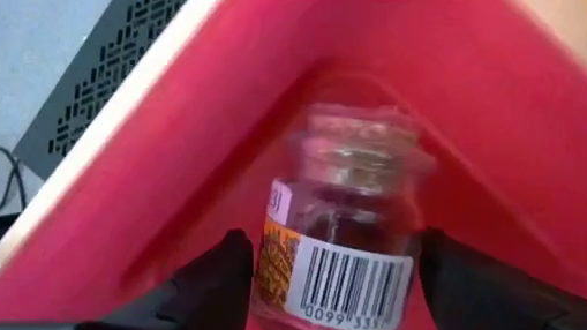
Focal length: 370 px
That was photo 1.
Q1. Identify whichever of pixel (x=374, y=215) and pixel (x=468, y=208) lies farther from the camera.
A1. Pixel (x=468, y=208) is more distant.

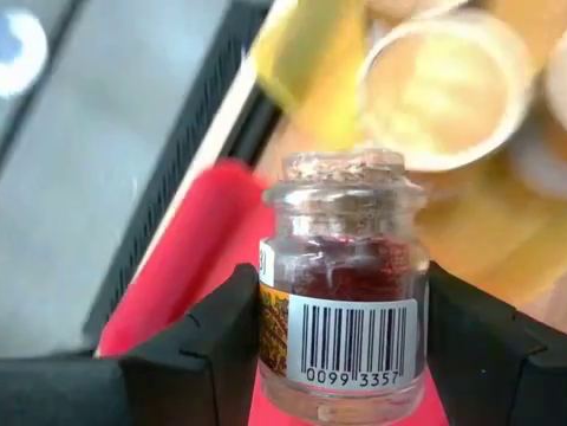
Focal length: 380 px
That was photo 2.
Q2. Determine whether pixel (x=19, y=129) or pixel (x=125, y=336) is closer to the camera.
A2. Pixel (x=125, y=336) sits closer.

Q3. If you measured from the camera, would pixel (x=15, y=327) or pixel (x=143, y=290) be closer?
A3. It looks like pixel (x=143, y=290) is nearer.

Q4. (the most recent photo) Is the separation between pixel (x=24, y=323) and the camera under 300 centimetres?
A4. yes

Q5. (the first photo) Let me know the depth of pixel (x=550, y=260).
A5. I'd estimate 11.3 centimetres.

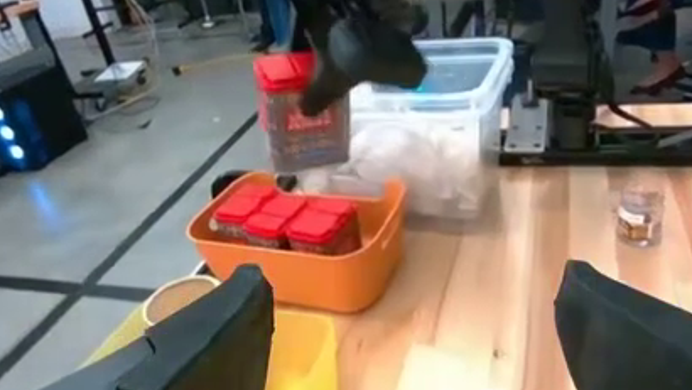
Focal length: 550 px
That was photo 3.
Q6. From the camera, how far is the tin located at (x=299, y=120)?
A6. Around 41.6 centimetres.

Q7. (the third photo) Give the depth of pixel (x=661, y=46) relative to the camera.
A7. I'd estimate 227.6 centimetres.

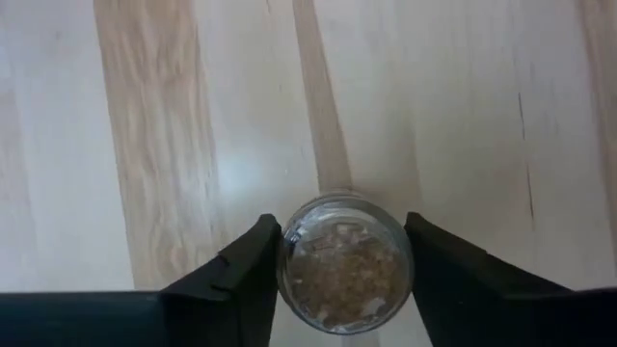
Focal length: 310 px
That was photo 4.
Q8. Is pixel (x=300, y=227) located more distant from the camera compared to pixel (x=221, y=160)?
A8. no

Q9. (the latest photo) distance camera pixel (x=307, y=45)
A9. Around 14.1 centimetres.

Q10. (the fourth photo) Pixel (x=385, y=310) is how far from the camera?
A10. Pixel (x=385, y=310) sits about 8.5 centimetres away.

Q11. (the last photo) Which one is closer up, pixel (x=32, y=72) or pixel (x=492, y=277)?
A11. Going with pixel (x=492, y=277).

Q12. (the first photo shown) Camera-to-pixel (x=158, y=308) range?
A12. Looks like 6.1 centimetres.

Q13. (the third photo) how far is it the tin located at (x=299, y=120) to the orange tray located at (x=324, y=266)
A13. The distance is about 14.3 centimetres.

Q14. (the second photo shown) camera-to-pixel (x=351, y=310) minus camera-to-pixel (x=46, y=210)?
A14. About -131.3 centimetres.

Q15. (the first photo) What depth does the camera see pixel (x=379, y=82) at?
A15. Looks like 11.4 centimetres.

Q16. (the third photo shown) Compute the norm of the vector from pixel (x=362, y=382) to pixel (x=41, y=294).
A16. Estimated: 217.2 centimetres.

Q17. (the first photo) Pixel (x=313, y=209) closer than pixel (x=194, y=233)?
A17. yes

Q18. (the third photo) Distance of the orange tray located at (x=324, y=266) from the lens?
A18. About 49.2 centimetres from the camera.

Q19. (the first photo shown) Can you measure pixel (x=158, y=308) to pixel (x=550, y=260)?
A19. Roughly 11.6 centimetres in a straight line.

